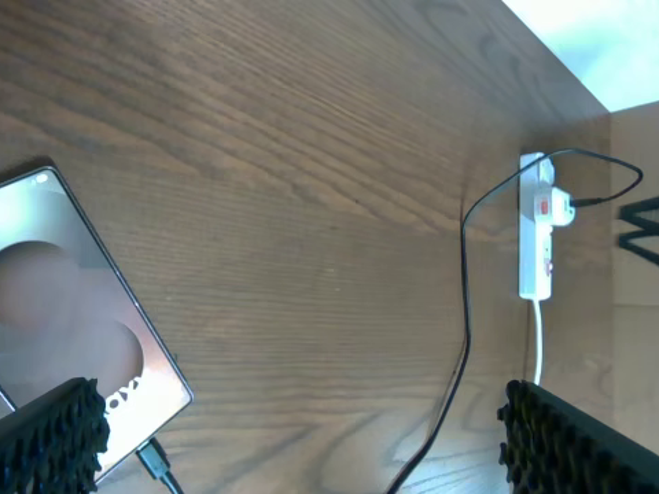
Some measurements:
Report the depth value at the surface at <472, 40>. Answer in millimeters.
Its depth is about 574 millimeters.

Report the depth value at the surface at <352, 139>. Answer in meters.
Maybe 0.406 meters.

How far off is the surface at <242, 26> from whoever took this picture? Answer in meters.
Around 0.328 meters.

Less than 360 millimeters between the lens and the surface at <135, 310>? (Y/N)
Y

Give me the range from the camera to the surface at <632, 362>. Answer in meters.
Estimated at 0.894 meters.

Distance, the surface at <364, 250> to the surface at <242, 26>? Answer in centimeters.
roughly 21.1 centimeters

